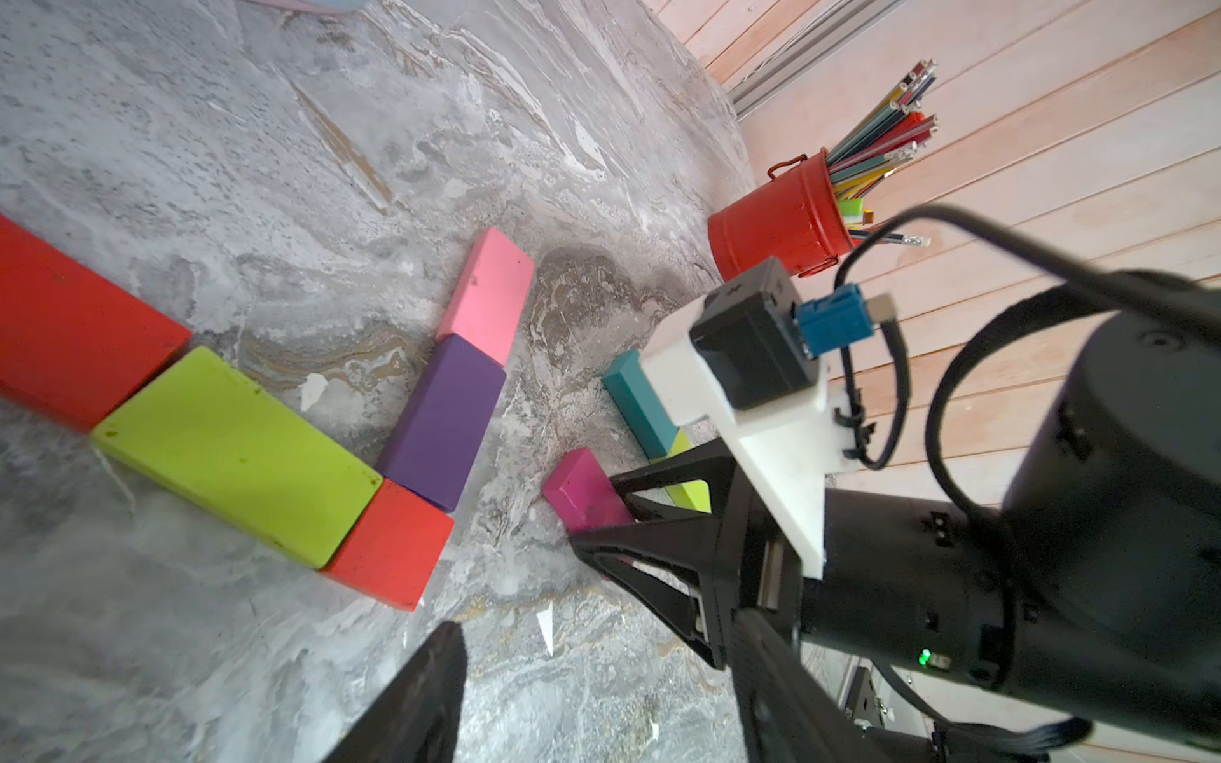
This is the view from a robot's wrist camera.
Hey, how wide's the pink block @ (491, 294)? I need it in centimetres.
About 3.2 centimetres.
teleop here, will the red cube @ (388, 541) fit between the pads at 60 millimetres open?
Yep.
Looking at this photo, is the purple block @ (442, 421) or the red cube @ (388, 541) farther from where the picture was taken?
The purple block.
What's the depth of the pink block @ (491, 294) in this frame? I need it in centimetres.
About 19.2 centimetres.
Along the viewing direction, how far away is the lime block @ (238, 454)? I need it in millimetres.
About 115 millimetres.
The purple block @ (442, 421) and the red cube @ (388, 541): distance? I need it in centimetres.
About 4.2 centimetres.
